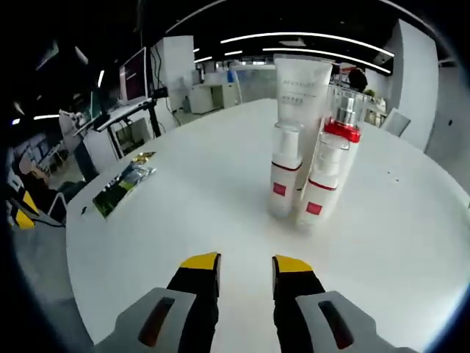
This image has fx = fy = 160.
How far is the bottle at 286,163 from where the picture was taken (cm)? About 14.4 cm
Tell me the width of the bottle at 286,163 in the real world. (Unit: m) About 0.028 m
